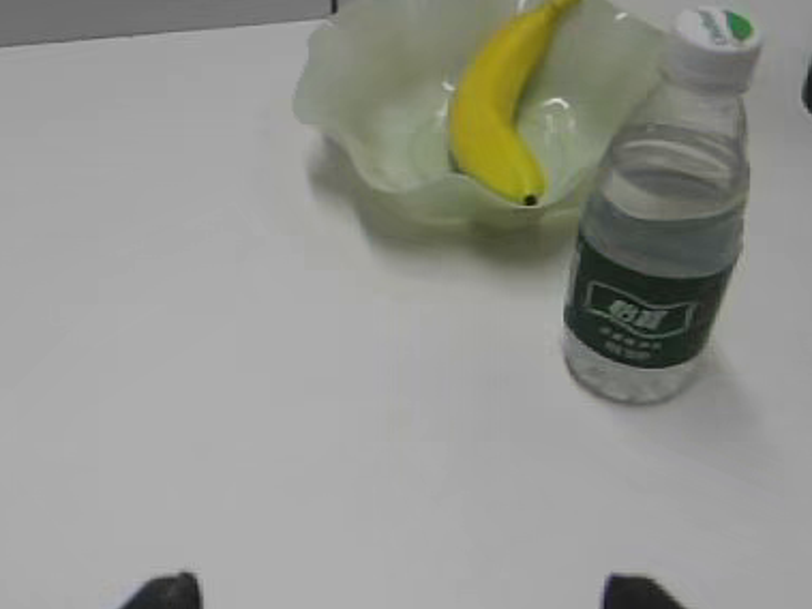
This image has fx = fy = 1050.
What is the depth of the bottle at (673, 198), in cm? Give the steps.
Physical size ~ 16.8 cm
Opposite edges: (602, 393), (740, 16)
Size in the image = sqrt((740 - 602)**2 + (393 - 16)**2) = 401 px
Depth = focal length * physical size / size in the image = 1050 * 16.8 / 401 = 44.0 cm
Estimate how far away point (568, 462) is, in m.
0.449
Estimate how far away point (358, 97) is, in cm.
59.7
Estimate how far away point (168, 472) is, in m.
0.444
